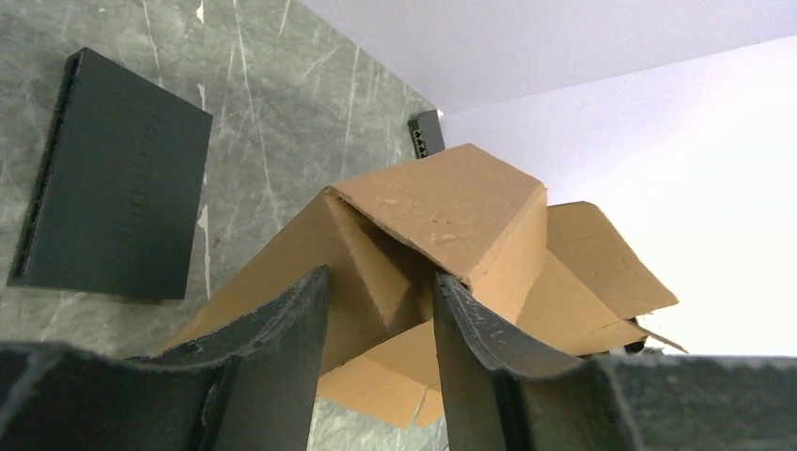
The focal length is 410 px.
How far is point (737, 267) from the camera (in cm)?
70.0
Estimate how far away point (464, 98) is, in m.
0.873
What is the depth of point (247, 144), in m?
0.415
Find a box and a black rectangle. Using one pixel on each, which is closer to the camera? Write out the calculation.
Box: at (579, 301), depth ≈ 35.6 cm
Black rectangle: at (106, 240), depth ≈ 26.8 cm
Depths: 26.8 < 35.6
Answer: black rectangle
